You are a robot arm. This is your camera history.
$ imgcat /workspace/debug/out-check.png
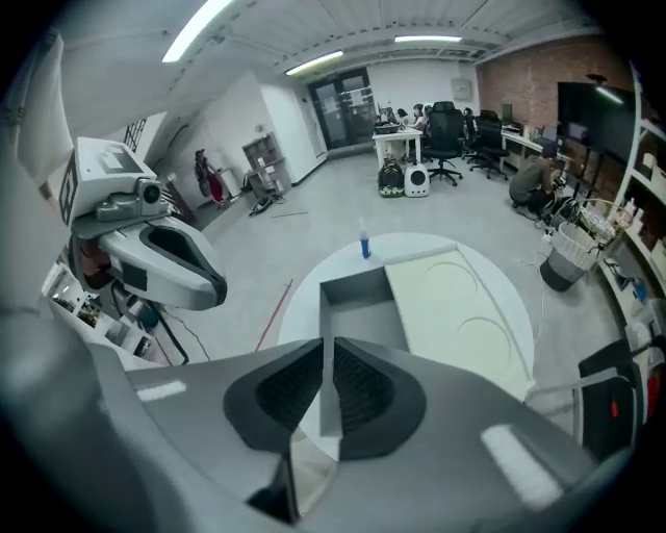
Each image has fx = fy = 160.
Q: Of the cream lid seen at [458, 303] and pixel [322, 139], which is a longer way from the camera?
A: pixel [322, 139]
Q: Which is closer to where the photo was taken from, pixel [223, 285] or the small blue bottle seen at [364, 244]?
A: pixel [223, 285]
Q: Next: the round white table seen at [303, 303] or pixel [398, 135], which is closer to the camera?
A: the round white table seen at [303, 303]
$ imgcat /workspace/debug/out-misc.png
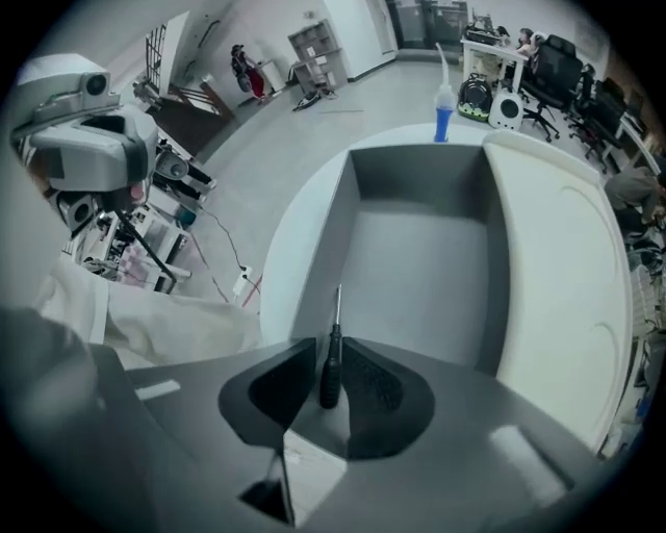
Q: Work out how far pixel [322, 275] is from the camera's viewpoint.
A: approx. 14.2 cm
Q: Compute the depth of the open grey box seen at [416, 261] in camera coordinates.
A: approx. 15.3 cm
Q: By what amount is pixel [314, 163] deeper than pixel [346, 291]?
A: approx. 115.5 cm
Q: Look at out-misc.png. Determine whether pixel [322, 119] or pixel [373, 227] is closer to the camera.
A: pixel [373, 227]
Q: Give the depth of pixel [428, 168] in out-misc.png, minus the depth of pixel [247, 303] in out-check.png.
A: -117.0 cm
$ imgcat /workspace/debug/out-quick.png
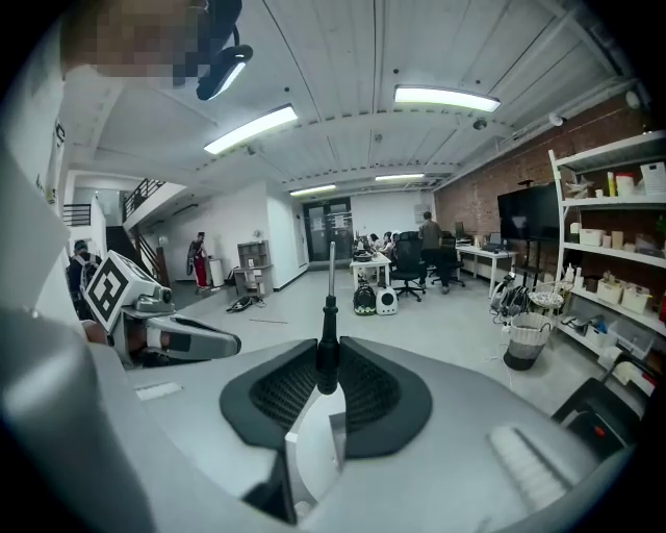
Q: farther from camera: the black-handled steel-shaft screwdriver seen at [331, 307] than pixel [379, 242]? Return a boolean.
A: false
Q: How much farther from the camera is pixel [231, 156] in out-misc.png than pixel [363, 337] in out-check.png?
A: 192.2 cm
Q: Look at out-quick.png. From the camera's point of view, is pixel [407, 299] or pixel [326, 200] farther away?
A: pixel [326, 200]
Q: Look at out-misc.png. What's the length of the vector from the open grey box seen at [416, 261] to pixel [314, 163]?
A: approx. 149.4 cm
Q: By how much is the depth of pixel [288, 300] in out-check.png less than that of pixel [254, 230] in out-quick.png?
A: 250.7 cm
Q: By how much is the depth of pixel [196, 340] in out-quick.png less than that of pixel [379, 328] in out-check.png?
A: 14.8 cm
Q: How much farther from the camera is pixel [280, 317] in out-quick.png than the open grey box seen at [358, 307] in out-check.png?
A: 225.6 cm
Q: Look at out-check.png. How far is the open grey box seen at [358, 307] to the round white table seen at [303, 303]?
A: approx. 13.0 cm
